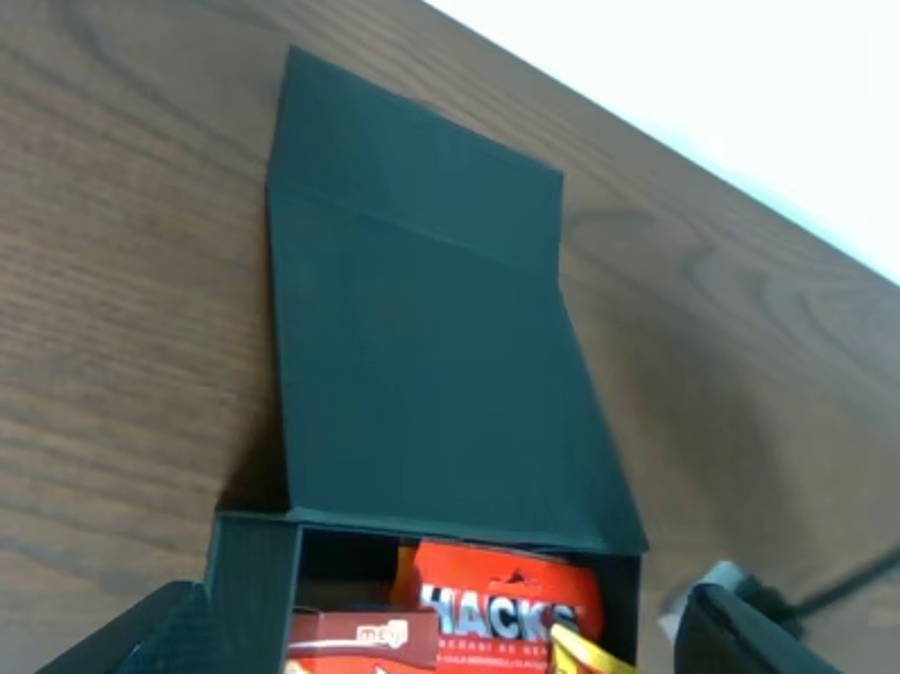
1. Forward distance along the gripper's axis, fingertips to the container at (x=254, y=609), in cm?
14.0 cm.
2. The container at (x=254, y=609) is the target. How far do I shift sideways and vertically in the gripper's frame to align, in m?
Left by 0.071 m, then down by 0.138 m.
